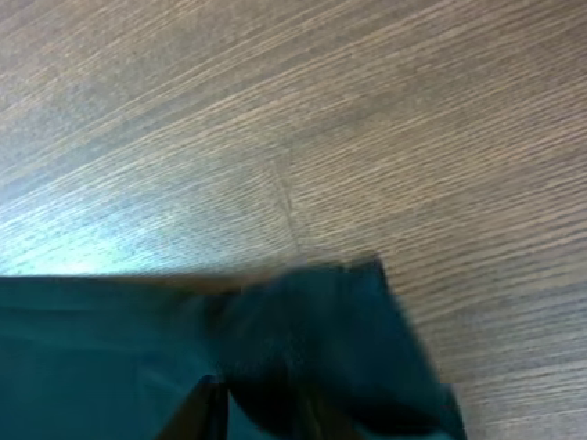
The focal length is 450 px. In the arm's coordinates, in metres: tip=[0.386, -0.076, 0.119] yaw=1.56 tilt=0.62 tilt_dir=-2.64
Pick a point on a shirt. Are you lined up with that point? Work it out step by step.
Shirt: pixel (320, 330)
Spot straight below the gripper: (348, 332)
Gap right in the picture ≈ -0.014 m
Gap up in the picture ≈ 0.000 m
Picture right, in the arm's axes = (cos(yaw), sin(yaw)) = (cos(1.56), sin(1.56)) = (0.011, 1.000)
Picture up, in the arm's axes = (-sin(yaw), cos(yaw)) = (-1.000, 0.011)
Move = gap right × picture right + gap up × picture up = -0.014 × (0.011, 1.000) + 0.000 × (-1.000, 0.011) = (0.000, -0.014) m
Target = tip + move = (0.386, -0.076) + (0.000, -0.014) = (0.386, -0.090) m
Distance to move = √(0.000² + (-0.014)²) = 0.014 m
Lined up (within 0.02 m)? 0.014 < 0.02, so yes
